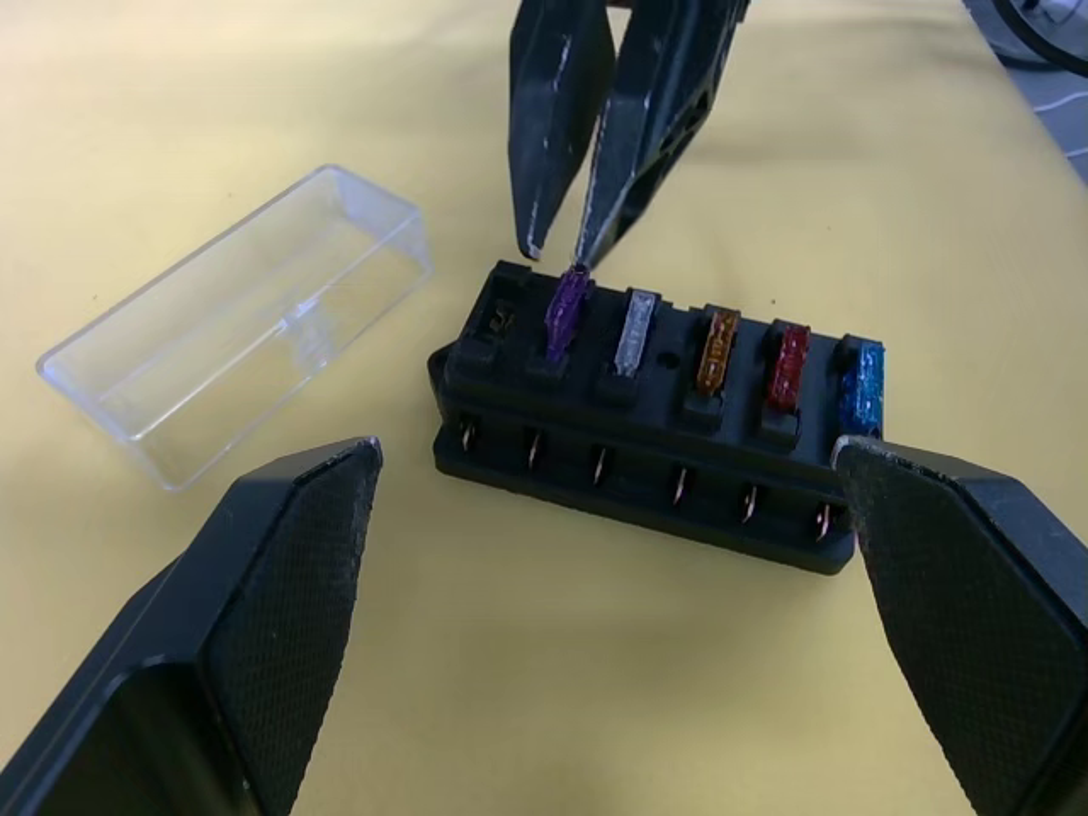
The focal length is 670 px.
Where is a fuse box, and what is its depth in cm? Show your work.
Location: (624, 407)
Endpoints: (625, 520), (676, 308)
Apparent span = √((676 - 625)² + (520 - 308)²) = 218 px
True span ≈ 4.8 cm
Distance from the camera = focal length · true span / apparent span = 670 · 4.8 / 218 = 14.8 cm
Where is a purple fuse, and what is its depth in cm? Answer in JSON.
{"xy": [561, 322], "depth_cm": 14.1}
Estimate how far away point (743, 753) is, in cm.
11.6
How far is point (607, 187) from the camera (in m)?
0.123
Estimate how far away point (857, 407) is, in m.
0.133
